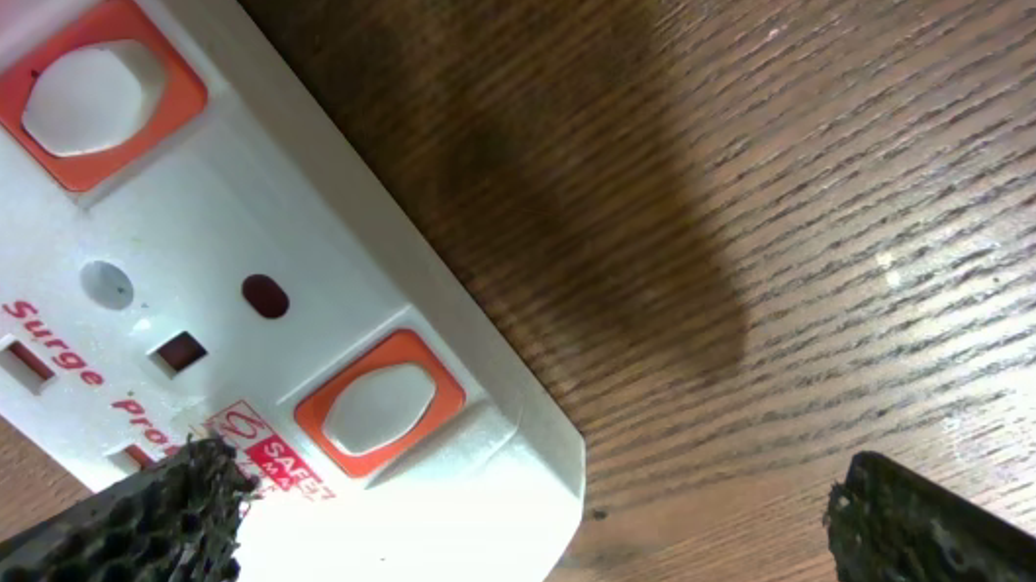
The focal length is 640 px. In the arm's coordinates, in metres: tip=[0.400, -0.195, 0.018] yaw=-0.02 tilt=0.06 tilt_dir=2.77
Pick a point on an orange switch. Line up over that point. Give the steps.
Orange switch: pixel (102, 91)
Where the gripper would land: (544, 443)
Gap right in the picture ≈ -0.052 m
Gap up in the picture ≈ 0.056 m
Picture right, in the arm's axes = (cos(yaw), sin(yaw)) = (cos(-0.02), sin(-0.02)) = (1.000, -0.020)
Picture up, in the arm's axes = (-sin(yaw), cos(yaw)) = (0.020, 1.000)
Move = gap right × picture right + gap up × picture up = -0.052 × (1.000, -0.020) + 0.056 × (0.020, 1.000) = (-0.051, 0.057) m
New position = tip + move = (0.400, -0.195) + (-0.051, 0.057) = (0.349, -0.138) m
Length of the move = √((-0.051)² + 0.057²) = 0.076 m
Lined up before the move (within 0.02 m)? 0.076 ≥ 0.02, so no
